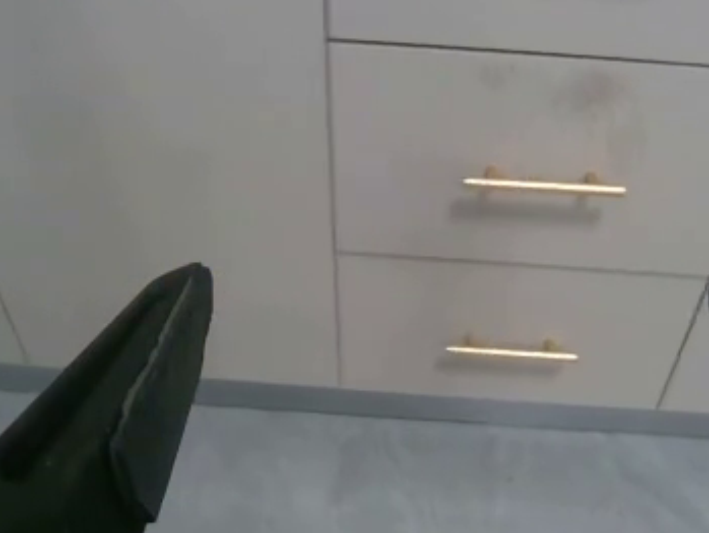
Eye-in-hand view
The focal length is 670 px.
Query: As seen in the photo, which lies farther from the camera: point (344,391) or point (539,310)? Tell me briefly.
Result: For point (344,391) versus point (539,310), the deeper object is point (344,391).
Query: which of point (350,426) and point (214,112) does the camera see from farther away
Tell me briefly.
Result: Out of point (350,426) and point (214,112), the one further from the camera is point (350,426).
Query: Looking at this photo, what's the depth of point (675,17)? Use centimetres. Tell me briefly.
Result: In camera coordinates, point (675,17) has a depth of 53.7 cm.
